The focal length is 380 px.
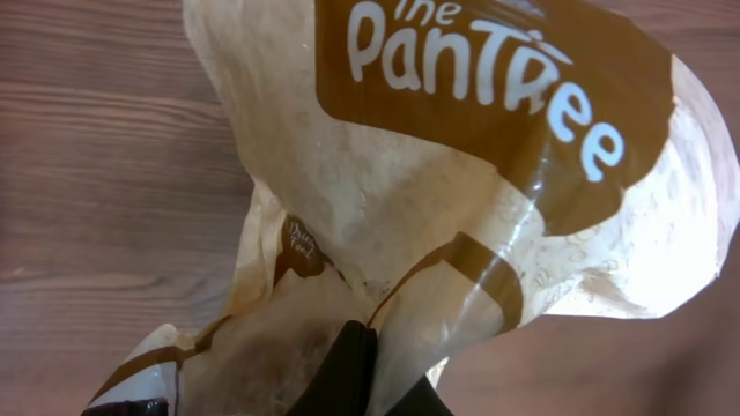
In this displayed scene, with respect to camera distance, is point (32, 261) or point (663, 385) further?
point (663, 385)

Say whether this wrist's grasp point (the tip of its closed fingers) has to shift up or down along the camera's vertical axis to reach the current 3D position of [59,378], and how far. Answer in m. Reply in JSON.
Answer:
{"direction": "down", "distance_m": 0.132}

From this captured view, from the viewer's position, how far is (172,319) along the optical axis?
36.1 centimetres

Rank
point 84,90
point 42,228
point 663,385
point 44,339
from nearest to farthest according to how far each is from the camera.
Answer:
point 84,90 < point 42,228 < point 44,339 < point 663,385

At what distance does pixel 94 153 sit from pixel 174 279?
5.06 inches

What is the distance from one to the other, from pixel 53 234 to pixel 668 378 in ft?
2.225

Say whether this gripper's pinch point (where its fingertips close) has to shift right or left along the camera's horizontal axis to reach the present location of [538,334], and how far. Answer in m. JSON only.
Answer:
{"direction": "right", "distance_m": 0.186}

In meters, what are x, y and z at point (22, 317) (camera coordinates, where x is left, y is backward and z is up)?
(0.321, -0.343, -0.100)

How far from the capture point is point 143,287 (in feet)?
1.146

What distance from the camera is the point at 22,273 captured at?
33.3cm

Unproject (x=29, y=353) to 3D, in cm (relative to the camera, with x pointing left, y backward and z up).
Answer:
(32.3, -35.3, -13.7)

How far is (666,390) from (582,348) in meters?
0.139

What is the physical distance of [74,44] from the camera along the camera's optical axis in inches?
11.54

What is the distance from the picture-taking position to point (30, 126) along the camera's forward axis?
0.304 m

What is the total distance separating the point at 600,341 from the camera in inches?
16.73

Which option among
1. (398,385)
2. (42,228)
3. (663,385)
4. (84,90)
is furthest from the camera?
(663,385)

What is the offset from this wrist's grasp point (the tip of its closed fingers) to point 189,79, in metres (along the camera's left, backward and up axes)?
(0.150, -0.214, 0.141)

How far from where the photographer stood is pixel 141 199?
1.078 ft

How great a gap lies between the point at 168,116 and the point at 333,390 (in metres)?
0.320

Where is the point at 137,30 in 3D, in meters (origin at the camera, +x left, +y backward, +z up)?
(0.186, -0.296, 0.142)

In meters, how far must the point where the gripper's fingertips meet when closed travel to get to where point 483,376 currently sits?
0.380

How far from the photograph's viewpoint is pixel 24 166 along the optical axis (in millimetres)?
311

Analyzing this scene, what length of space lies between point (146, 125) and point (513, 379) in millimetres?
454

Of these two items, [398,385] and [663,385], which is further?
[663,385]

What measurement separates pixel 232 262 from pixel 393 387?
12.61 inches

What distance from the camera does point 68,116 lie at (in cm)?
30.5

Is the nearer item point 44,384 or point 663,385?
point 44,384
